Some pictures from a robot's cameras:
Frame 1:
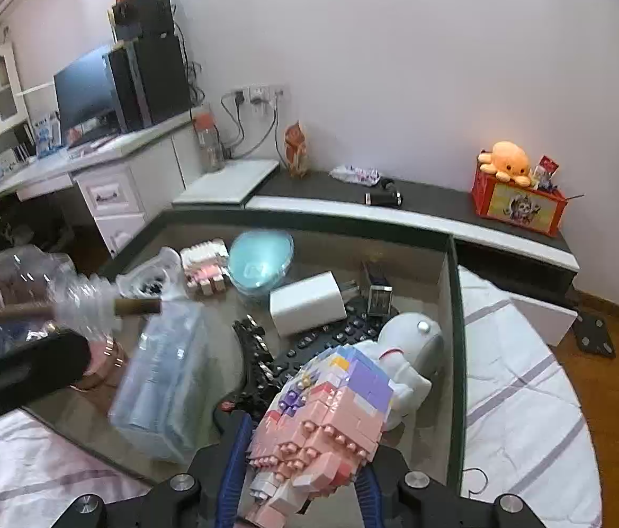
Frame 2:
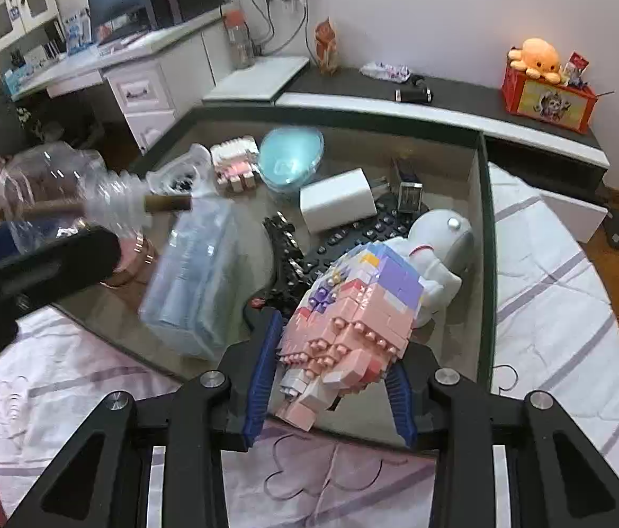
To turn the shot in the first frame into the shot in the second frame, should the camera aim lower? Yes
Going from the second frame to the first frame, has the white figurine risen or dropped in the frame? Dropped
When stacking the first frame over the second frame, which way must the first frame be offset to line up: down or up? Up
